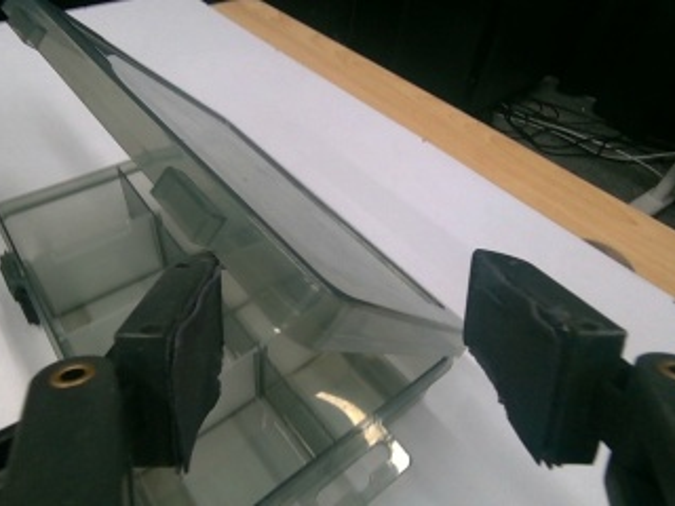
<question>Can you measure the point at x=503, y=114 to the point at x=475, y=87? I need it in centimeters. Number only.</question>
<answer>35.2</answer>
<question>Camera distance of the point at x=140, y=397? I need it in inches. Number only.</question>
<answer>2.6</answer>
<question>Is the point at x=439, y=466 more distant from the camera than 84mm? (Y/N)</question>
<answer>Y</answer>
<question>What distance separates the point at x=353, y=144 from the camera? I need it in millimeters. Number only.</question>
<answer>364</answer>
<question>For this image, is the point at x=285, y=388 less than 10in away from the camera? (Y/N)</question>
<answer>Y</answer>
